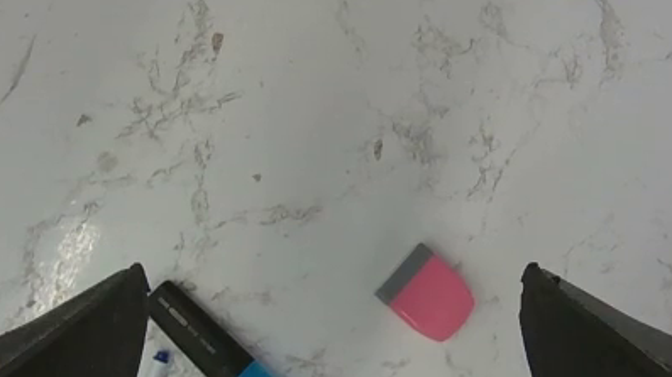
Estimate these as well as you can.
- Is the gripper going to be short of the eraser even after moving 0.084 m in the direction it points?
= Yes
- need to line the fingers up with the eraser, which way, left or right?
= right
